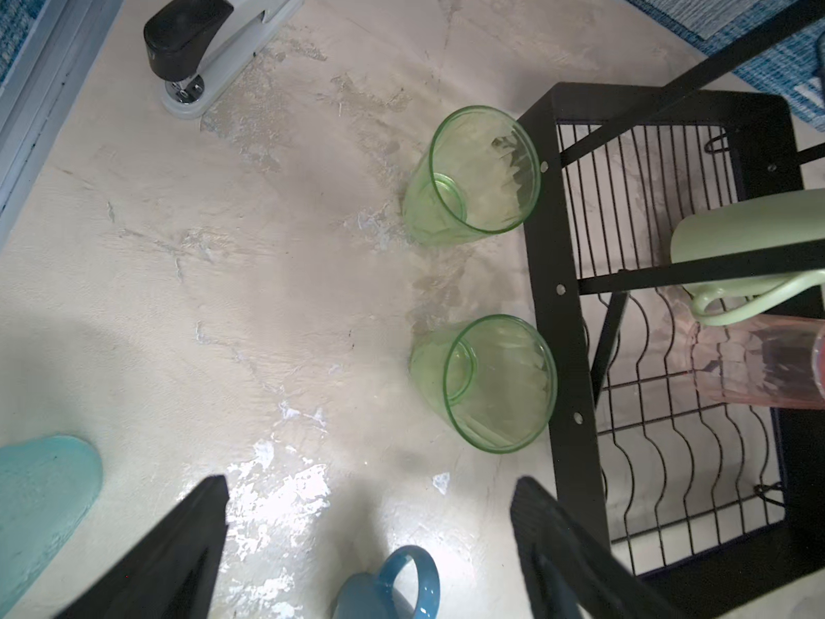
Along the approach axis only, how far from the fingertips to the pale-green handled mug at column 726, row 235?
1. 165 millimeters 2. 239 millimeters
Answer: 2. 239 millimeters
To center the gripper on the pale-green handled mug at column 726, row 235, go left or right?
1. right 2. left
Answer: 1. right
